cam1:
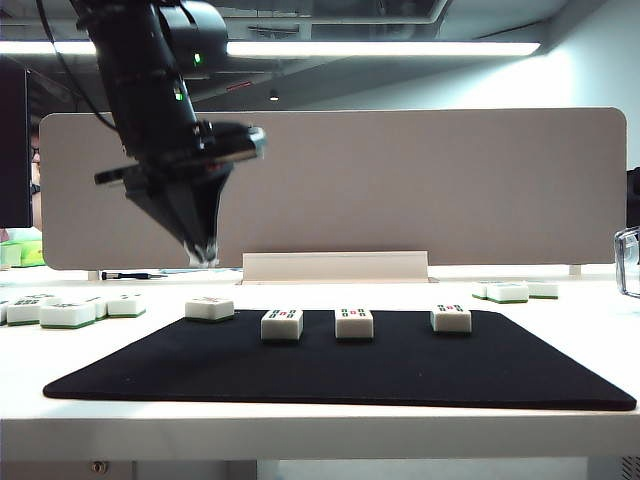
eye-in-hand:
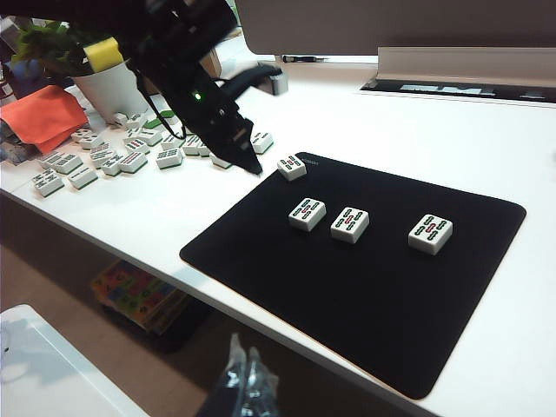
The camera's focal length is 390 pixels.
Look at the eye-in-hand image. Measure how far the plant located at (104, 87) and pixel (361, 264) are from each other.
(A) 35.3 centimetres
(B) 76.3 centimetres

B

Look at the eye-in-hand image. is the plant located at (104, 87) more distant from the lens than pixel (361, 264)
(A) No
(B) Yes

B

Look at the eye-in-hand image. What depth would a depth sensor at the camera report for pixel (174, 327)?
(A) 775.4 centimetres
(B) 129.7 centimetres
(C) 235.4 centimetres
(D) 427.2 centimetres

B

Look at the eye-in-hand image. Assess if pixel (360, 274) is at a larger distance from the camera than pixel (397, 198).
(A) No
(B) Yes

A

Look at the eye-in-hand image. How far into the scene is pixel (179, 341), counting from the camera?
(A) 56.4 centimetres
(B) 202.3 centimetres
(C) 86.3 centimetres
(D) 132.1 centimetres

D

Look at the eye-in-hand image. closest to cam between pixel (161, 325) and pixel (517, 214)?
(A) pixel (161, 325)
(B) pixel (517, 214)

B

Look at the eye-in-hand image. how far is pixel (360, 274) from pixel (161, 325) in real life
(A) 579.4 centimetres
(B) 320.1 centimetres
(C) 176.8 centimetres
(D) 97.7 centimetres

D

